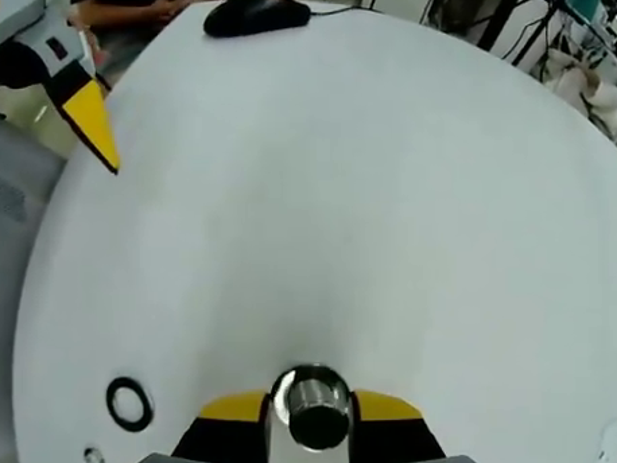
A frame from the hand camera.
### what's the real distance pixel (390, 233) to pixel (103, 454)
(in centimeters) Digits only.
23.9

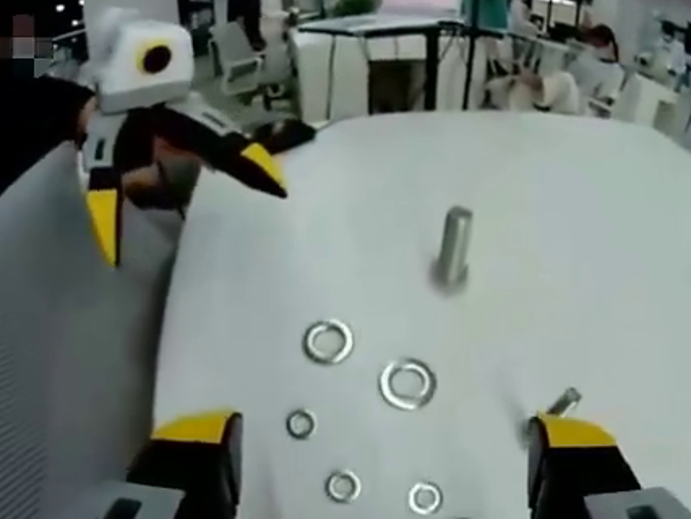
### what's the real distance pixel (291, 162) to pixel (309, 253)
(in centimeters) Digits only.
19.2

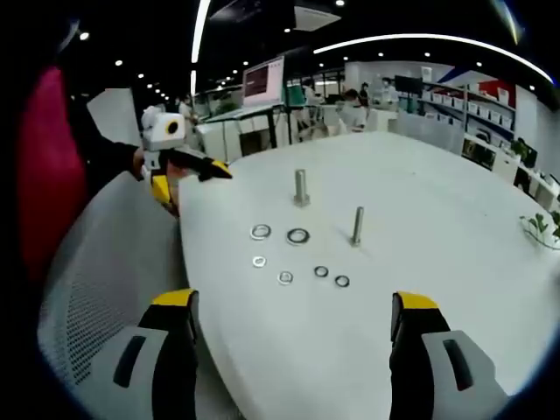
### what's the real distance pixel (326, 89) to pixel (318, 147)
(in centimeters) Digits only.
404.5

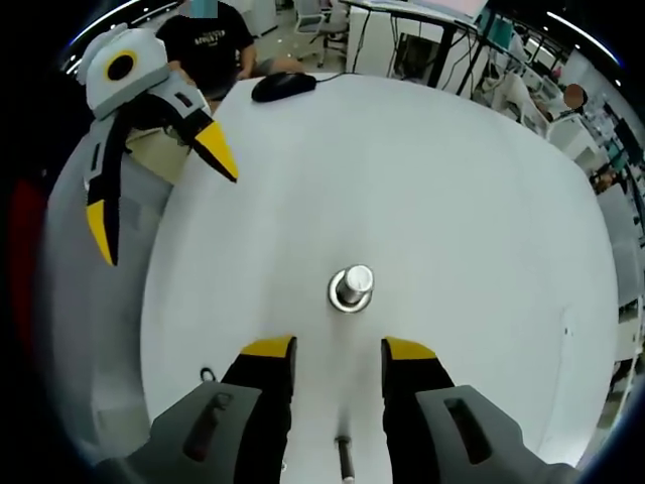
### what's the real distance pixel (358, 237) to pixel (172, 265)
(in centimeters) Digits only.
20.2

